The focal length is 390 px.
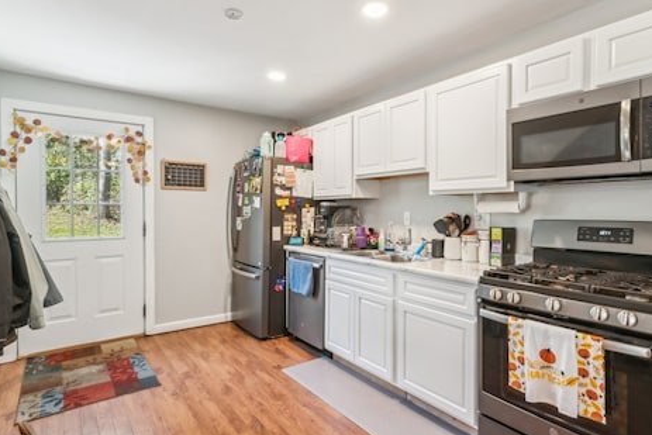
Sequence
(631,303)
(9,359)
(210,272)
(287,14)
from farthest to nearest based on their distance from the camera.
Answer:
(210,272), (9,359), (287,14), (631,303)

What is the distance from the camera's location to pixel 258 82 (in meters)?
3.40

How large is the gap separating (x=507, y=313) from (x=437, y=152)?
1154 mm

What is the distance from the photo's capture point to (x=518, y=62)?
207 centimetres

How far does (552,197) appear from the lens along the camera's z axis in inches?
87.6

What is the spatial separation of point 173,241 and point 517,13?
11.7 feet

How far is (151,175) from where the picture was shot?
3.88 meters

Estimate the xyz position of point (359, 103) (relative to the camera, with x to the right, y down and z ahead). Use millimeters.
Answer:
(351, -1160, 3867)

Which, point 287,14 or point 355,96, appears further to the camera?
point 355,96

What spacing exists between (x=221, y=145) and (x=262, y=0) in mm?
2368

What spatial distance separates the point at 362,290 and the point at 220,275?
2.05 meters

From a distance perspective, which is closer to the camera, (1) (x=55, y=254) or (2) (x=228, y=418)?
(2) (x=228, y=418)

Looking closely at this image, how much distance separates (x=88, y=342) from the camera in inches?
145

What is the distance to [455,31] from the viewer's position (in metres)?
2.38

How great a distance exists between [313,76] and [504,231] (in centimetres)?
197

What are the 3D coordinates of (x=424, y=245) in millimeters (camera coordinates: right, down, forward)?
(776, 214, 3005)

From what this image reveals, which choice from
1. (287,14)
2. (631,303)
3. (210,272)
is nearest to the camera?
(631,303)

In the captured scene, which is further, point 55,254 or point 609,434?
point 55,254

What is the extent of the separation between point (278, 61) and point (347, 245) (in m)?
1.65

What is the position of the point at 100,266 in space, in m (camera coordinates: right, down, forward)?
(-2.05, 0.44, 3.70)

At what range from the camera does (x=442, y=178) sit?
99.1 inches

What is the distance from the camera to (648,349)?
139cm

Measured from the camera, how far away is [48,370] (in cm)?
314
